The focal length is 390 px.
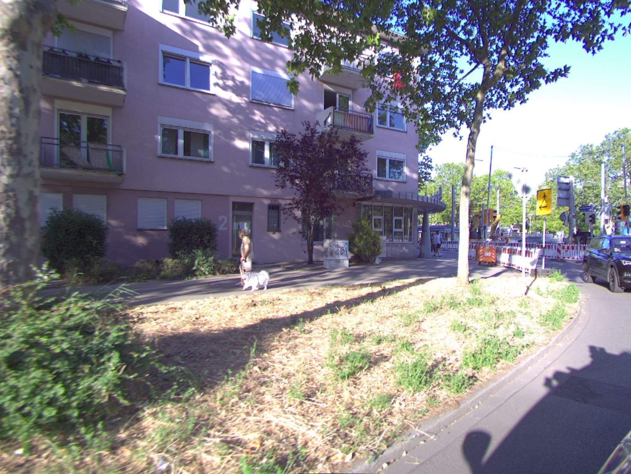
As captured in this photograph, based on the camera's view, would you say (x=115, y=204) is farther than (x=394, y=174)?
No

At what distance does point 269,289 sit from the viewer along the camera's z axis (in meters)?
9.99

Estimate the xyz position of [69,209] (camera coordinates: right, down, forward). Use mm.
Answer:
(-8714, -923, 14269)

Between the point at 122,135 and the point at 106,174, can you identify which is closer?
the point at 106,174

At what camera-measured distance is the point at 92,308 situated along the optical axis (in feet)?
24.2

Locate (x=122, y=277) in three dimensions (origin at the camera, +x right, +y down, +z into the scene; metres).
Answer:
(-5.82, 1.18, 12.12)

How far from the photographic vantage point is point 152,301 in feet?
27.5

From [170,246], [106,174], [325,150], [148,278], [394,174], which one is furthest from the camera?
[394,174]

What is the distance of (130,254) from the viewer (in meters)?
15.2

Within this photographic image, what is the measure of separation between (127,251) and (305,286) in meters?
8.40

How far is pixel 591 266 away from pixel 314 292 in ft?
35.3

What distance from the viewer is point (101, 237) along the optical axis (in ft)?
41.9

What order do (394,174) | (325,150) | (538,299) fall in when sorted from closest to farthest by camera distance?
(538,299)
(325,150)
(394,174)

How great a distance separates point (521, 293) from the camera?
853 cm

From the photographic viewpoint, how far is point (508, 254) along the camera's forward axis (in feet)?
63.4

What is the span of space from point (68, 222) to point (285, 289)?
750 centimetres

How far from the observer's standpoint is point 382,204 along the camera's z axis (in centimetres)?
2110

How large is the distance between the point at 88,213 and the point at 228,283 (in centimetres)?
534

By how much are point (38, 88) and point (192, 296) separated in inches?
253

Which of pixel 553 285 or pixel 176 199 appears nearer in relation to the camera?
pixel 553 285

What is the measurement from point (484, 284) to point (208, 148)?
39.5 ft

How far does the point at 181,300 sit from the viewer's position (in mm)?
8149

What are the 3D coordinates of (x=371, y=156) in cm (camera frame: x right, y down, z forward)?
(298, -410, 2066)
